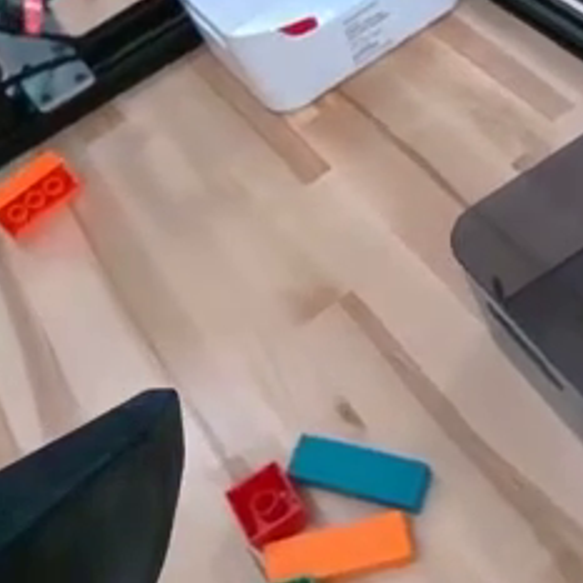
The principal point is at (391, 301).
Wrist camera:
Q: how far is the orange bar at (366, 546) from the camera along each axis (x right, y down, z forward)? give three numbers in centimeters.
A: [-1.1, 12.2, 39.6]
